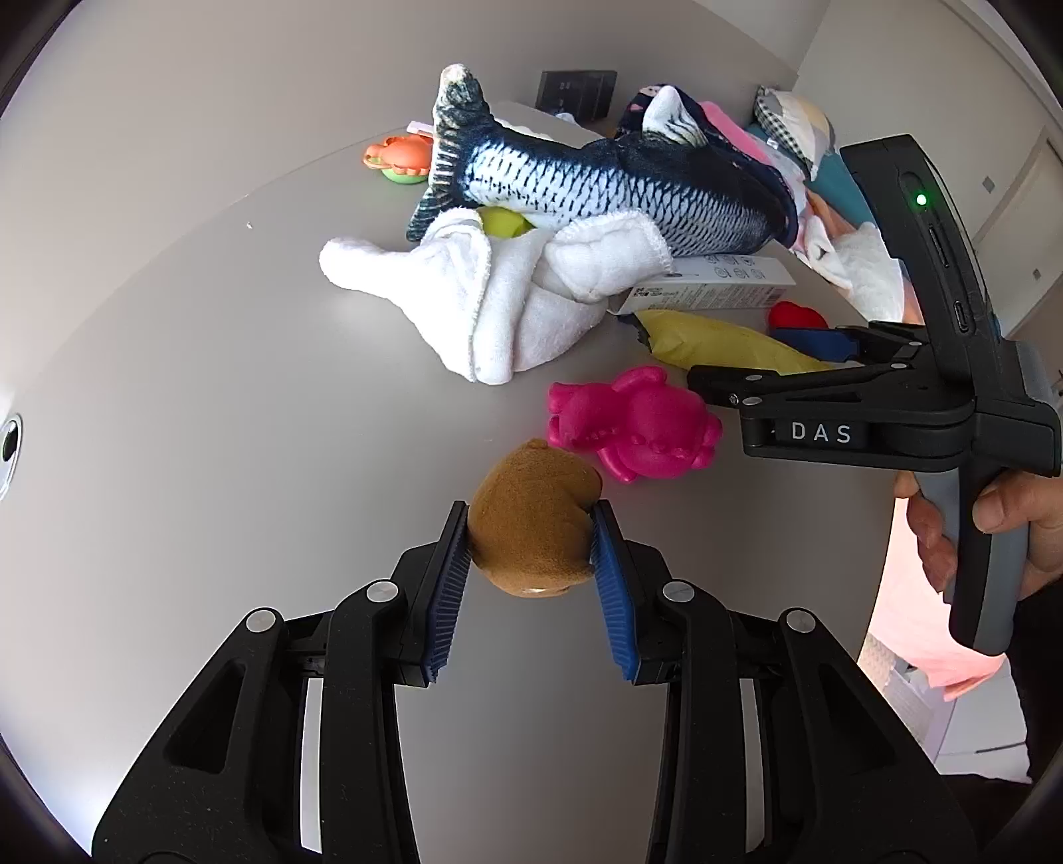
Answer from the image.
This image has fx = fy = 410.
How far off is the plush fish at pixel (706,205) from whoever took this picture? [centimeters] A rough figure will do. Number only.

16

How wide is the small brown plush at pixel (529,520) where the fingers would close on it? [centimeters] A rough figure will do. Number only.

3

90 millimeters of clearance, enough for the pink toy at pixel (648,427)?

yes

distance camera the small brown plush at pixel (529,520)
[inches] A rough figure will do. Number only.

4

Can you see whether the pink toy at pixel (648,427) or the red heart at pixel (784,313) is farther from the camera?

red heart

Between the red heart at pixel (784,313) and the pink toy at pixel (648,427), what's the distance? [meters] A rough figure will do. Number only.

0.15

